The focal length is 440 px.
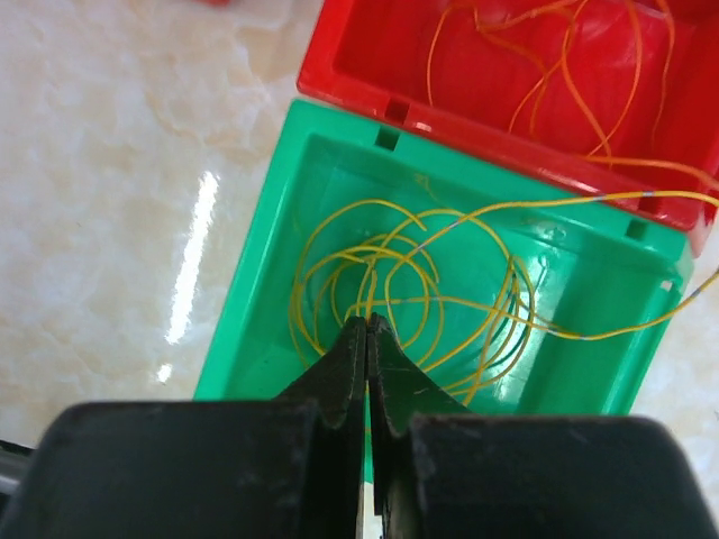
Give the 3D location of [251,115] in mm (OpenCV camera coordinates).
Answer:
(-58, -79, 223)

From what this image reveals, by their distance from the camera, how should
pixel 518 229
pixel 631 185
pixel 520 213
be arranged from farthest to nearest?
pixel 518 229, pixel 520 213, pixel 631 185

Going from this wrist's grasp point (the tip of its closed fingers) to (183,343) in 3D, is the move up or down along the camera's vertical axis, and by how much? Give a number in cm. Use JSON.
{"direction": "down", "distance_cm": 2.0}

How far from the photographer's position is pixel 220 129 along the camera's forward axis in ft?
0.737

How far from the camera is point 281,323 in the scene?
221mm

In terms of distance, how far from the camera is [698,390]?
9.00 inches

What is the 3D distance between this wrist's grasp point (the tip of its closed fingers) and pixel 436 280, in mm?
84

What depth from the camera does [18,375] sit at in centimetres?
24.1

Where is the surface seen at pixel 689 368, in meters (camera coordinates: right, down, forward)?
(0.170, 0.052, 0.228)

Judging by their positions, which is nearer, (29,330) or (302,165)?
(302,165)

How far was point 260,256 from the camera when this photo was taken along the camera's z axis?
0.149 metres

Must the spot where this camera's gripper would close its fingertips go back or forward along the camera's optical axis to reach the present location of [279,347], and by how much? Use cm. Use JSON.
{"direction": "forward", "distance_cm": 7.8}

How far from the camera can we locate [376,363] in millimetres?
99

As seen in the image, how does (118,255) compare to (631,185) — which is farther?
(118,255)

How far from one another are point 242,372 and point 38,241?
0.156m

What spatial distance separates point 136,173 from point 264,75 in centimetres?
8.4

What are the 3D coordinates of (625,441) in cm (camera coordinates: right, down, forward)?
(1.9, 1.3, 3.2)

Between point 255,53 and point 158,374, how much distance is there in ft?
0.581

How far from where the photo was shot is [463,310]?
226mm

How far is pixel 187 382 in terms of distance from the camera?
23.8cm

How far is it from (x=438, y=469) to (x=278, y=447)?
0.012m

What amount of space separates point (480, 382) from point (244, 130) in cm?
17.8

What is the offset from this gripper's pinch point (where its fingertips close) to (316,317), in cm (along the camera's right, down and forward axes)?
(-2.6, 0.5, 7.7)

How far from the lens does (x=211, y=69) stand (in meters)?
0.222

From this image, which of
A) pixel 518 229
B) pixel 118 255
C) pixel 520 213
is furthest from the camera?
pixel 118 255

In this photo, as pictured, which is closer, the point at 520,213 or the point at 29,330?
the point at 520,213

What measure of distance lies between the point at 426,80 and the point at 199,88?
115mm
